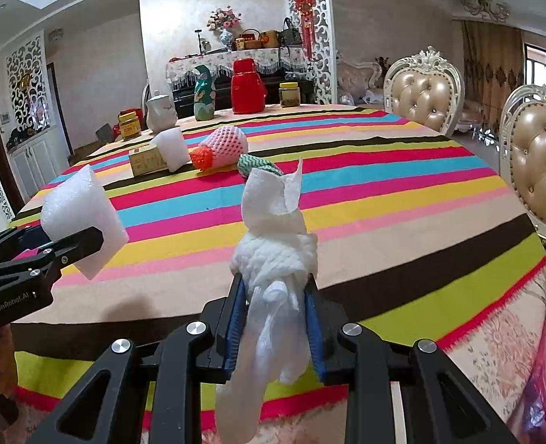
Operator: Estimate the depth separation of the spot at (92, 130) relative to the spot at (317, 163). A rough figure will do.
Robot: approximately 2577mm
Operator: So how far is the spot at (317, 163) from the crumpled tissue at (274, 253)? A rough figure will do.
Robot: approximately 357mm
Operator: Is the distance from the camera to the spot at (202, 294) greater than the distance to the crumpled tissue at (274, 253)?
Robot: yes
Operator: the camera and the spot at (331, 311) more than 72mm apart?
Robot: yes
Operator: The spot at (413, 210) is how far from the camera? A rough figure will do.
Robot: approximately 293mm
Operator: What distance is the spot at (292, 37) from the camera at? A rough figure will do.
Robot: approximately 2294mm
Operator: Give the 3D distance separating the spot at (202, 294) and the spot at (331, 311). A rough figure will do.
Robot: approximately 150mm
